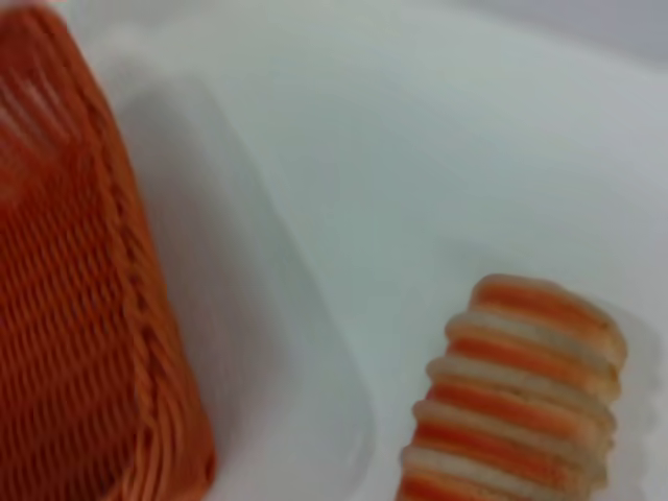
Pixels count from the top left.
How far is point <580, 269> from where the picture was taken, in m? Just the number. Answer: 0.258
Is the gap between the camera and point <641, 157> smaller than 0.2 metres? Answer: nope
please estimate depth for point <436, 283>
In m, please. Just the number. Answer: 0.278
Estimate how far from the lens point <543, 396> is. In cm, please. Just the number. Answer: 19.9
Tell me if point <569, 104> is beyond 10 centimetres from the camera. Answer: yep
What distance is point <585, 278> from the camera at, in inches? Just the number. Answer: 10.1
